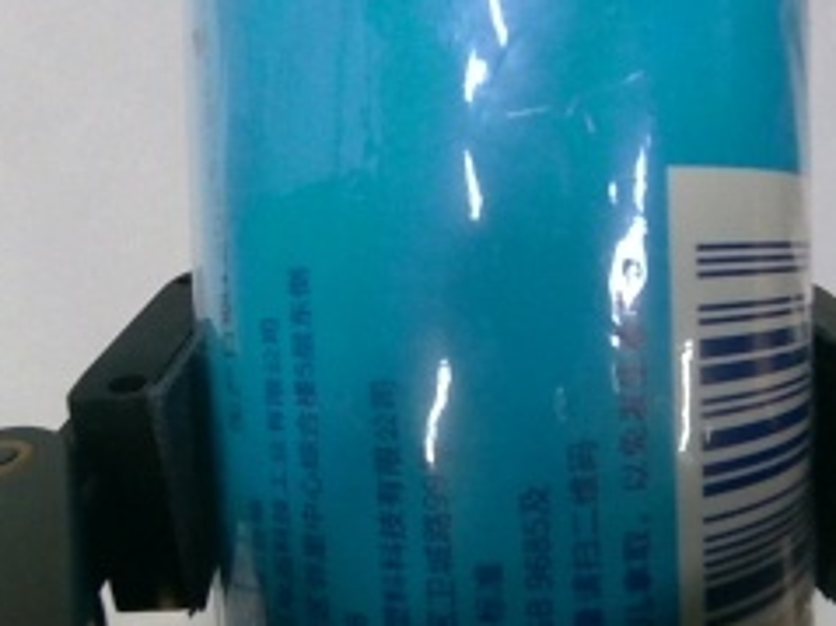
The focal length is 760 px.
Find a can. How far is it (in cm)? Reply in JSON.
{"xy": [501, 222], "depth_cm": 6.4}
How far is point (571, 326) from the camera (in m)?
0.065
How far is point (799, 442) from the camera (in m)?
0.077
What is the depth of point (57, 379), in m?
0.167
